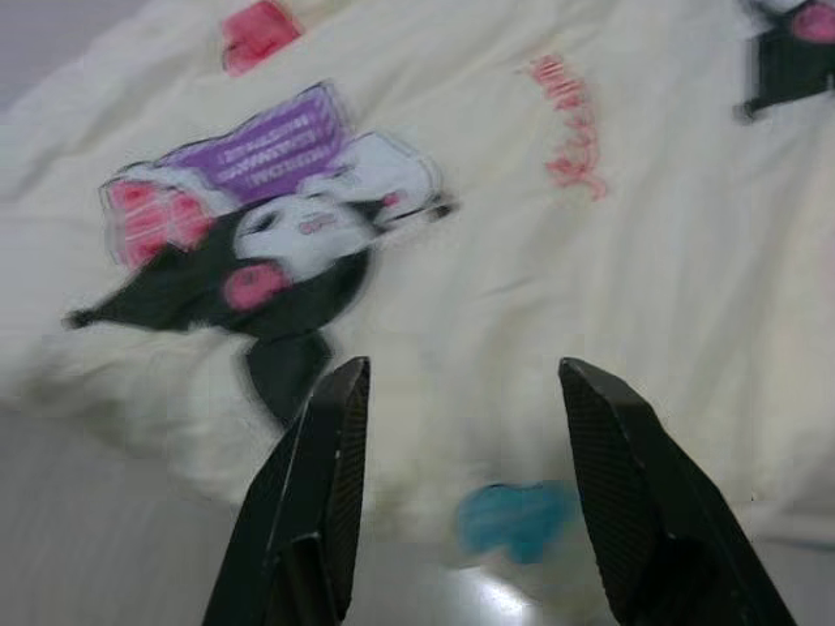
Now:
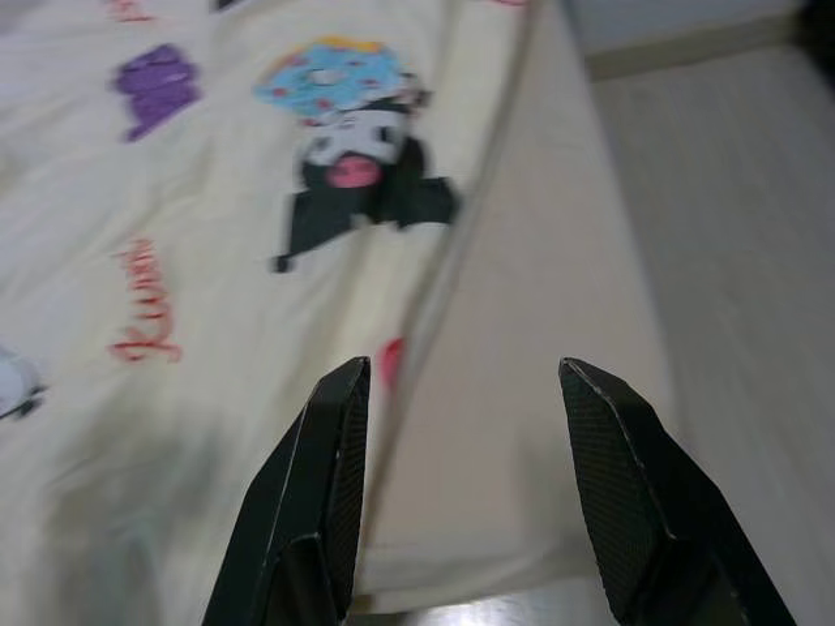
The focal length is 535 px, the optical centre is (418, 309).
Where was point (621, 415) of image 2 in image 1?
on the gripper
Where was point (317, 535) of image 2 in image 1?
on the gripper
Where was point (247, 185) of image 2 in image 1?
[679, 18]
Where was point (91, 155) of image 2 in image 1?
out of view
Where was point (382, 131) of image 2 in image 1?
out of view
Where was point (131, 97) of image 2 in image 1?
out of view
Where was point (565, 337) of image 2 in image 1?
out of view
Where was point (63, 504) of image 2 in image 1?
[496, 320]
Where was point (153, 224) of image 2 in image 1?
[561, 43]
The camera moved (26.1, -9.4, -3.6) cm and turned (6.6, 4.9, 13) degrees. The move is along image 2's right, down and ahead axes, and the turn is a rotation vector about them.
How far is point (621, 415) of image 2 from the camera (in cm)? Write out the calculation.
In image 1: it moves with the camera, so can't triangulate
Depth by eye ≈ 8.6 cm
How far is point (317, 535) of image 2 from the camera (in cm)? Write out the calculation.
In image 1: it moves with the camera, so can't triangulate
Depth by eye ≈ 6.8 cm
